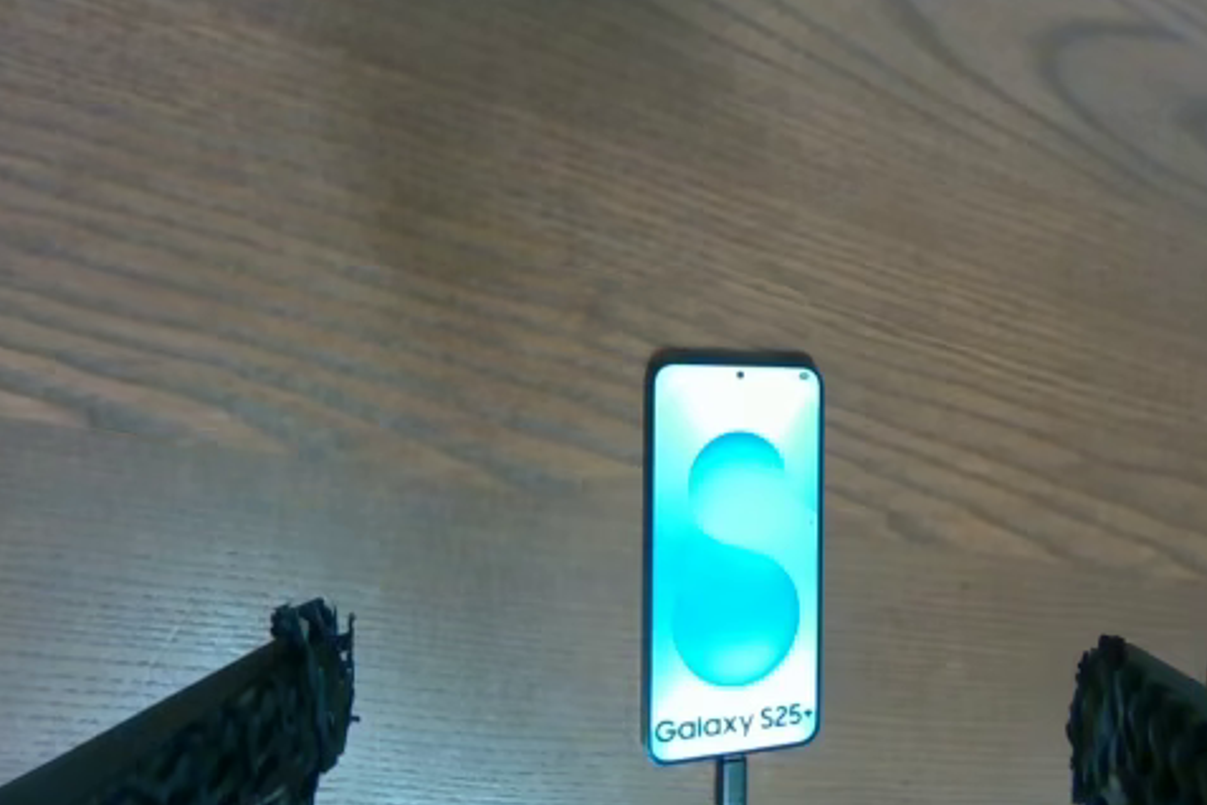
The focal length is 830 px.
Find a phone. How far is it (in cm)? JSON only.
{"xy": [735, 401], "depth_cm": 33.2}
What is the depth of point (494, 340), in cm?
30.6
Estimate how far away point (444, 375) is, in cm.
29.9
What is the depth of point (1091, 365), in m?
0.413
